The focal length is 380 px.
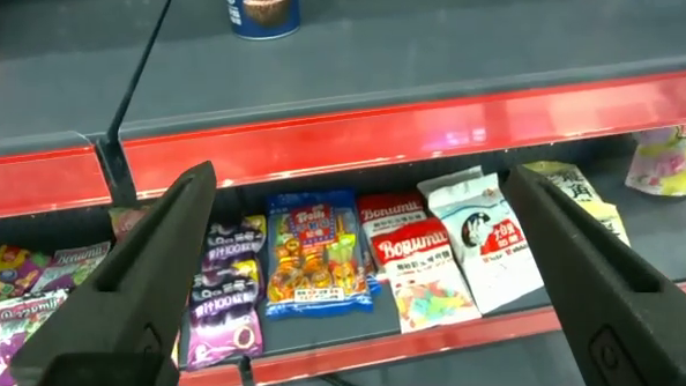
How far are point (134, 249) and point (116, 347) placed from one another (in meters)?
0.026

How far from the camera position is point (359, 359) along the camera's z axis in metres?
0.566

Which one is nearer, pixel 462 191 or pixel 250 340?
pixel 250 340

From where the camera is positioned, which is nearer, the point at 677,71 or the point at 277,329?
the point at 677,71

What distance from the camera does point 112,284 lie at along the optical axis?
3.08 inches

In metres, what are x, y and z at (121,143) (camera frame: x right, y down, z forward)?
(-0.144, -0.032, 0.240)

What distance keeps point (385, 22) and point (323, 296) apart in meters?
0.383

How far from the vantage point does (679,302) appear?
3.01 inches

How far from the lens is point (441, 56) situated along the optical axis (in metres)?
0.295

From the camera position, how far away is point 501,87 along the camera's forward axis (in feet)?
0.864

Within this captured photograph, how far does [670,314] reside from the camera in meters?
0.074

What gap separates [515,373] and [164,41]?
0.968 m

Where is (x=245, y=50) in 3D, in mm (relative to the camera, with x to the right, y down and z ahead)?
(-83, -120, 315)

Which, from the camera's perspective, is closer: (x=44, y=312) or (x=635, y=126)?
(x=635, y=126)

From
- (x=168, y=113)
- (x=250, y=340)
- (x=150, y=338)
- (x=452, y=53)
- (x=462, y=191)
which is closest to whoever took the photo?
(x=150, y=338)

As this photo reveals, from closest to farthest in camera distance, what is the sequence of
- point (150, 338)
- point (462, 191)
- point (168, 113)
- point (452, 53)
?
point (150, 338) → point (168, 113) → point (452, 53) → point (462, 191)

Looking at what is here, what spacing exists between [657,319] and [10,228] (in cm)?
86.7

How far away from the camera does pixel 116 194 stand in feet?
0.831

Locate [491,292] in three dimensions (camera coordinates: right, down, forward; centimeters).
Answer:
(22.6, 15.4, 58.3)

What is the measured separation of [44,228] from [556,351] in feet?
3.702

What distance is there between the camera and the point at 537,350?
92.1cm

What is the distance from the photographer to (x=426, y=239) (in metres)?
0.607

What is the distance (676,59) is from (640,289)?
29.1 centimetres
